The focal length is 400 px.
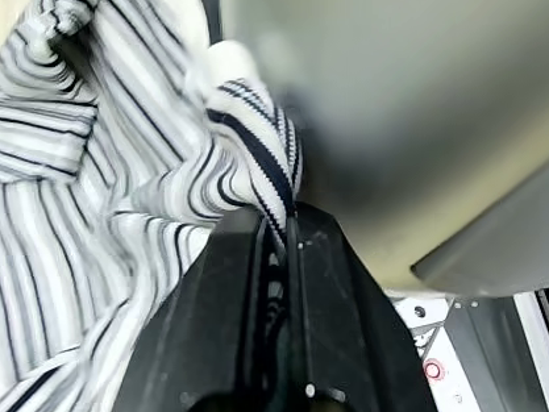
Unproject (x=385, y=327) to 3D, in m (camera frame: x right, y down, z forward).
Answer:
(0.017, 0.018, 0.060)

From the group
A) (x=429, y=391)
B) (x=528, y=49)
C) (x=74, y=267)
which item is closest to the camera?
(x=429, y=391)

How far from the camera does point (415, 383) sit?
0.055m

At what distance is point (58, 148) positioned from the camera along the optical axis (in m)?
0.216

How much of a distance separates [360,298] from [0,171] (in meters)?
0.223

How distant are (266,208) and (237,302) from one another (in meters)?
0.022

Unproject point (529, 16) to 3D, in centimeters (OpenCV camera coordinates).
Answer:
(4.5, -3.3, 6.7)

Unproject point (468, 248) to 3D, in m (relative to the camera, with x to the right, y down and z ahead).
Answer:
(0.053, 0.011, 0.107)

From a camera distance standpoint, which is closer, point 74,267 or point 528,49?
point 528,49

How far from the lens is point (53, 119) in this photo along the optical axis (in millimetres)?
226

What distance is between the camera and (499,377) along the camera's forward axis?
26.84 inches

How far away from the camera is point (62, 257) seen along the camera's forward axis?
193mm

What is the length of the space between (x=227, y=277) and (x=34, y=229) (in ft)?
0.581

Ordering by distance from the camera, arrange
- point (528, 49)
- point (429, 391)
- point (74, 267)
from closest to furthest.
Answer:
point (429, 391), point (528, 49), point (74, 267)

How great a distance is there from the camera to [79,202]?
20.6cm

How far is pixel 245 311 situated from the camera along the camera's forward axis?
0.200ft

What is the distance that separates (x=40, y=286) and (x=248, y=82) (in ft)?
0.500

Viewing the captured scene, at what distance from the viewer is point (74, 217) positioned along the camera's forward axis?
0.663ft

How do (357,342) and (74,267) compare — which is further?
(74,267)

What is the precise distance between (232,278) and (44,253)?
0.547ft

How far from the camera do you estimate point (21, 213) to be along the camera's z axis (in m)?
0.208
